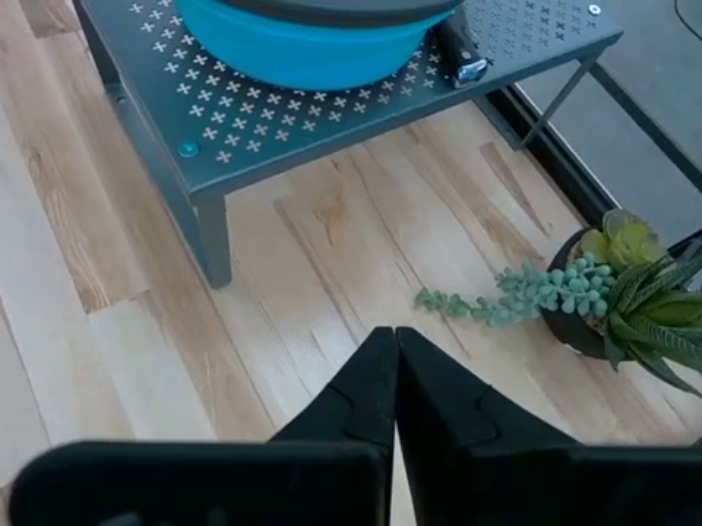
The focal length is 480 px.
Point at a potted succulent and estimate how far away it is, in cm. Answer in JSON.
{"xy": [610, 297], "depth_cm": 30.9}
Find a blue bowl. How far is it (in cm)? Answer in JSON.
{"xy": [296, 56], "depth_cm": 21.5}
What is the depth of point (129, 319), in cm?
32.6
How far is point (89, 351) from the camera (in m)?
0.31
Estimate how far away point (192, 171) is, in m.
0.23
